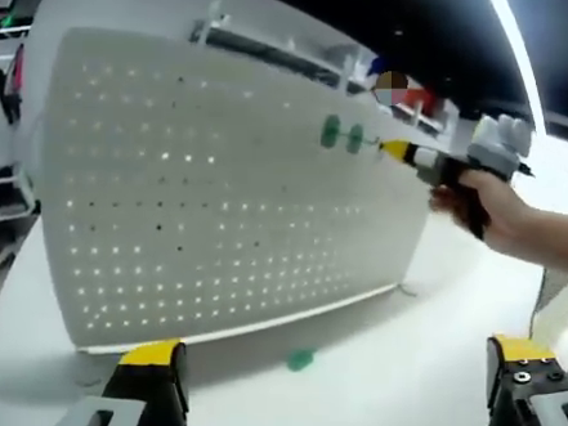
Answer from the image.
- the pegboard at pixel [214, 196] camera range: 304 millimetres
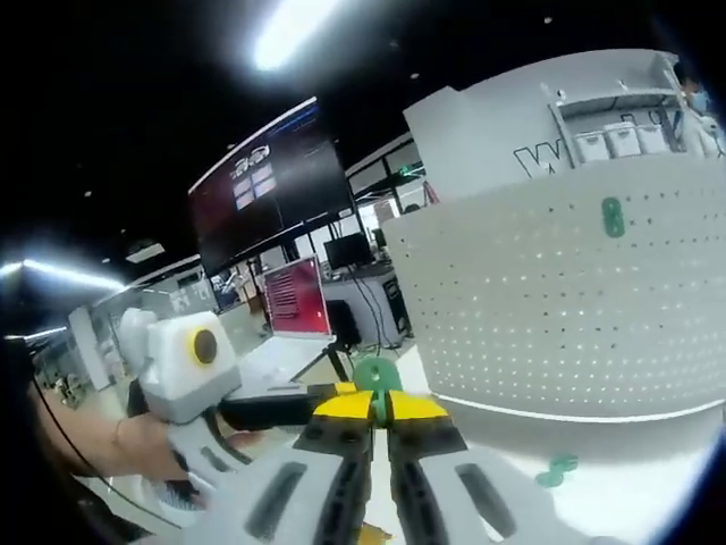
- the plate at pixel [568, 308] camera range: 228 millimetres
